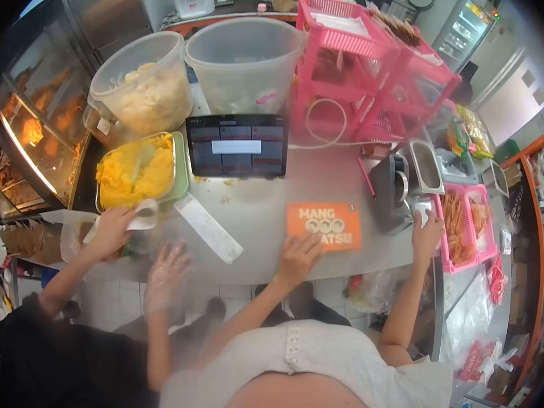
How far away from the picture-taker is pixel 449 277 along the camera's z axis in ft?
1.531

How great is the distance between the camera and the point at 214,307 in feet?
3.598

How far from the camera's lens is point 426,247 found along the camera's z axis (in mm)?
318

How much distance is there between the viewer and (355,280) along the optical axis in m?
0.744

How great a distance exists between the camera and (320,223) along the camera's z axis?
462mm

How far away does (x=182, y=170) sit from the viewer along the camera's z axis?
0.531 metres

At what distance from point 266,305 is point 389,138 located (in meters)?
0.624

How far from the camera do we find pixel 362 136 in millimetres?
559

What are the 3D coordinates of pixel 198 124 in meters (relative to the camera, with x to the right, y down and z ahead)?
(-0.178, -0.194, 0.460)

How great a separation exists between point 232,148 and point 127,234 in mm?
326

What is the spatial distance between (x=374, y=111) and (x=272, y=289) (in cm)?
50.3

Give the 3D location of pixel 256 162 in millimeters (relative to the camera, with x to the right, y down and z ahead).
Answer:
(-38, -105, 524)

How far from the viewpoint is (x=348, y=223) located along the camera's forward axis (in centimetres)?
45.8

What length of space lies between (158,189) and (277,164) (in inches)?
12.23

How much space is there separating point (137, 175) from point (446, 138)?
100.4 cm

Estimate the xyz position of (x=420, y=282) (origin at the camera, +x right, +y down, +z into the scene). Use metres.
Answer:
(0.291, 0.150, 0.312)

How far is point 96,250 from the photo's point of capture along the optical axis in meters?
0.322

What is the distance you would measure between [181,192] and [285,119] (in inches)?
12.57
